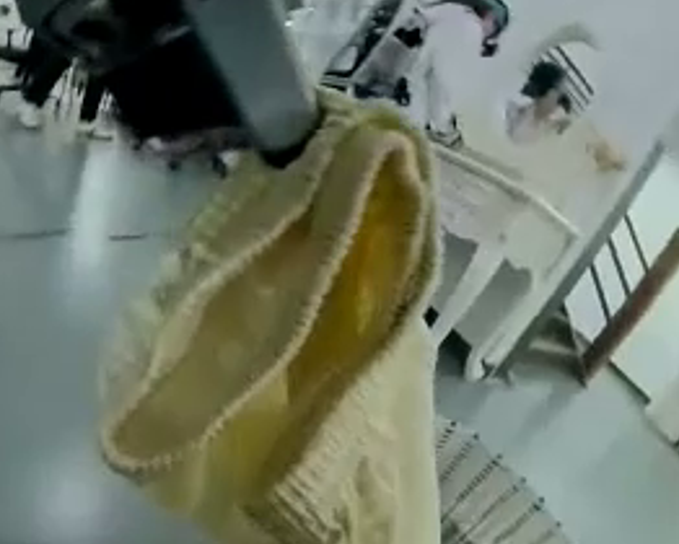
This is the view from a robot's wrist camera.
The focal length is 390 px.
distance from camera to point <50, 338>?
0.85 m
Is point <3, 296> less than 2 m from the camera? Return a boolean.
True
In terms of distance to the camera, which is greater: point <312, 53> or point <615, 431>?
Point <312, 53>
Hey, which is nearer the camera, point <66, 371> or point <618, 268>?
Point <66, 371>
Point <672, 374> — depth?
2.93 m
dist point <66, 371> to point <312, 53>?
3.08 m
